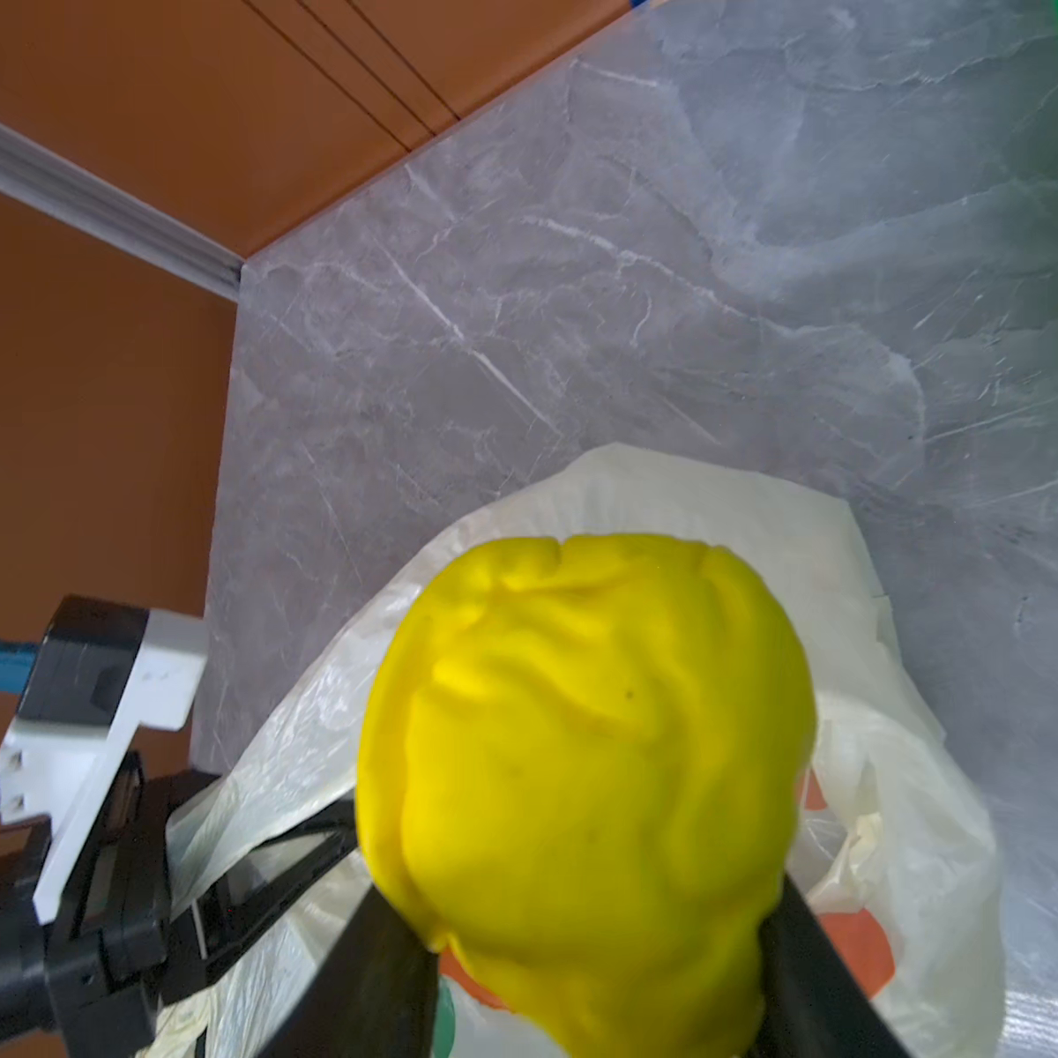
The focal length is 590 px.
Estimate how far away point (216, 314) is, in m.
0.784
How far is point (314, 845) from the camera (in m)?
0.265
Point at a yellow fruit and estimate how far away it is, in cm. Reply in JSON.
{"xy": [588, 736], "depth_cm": 7.4}
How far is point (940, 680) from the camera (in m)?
0.299
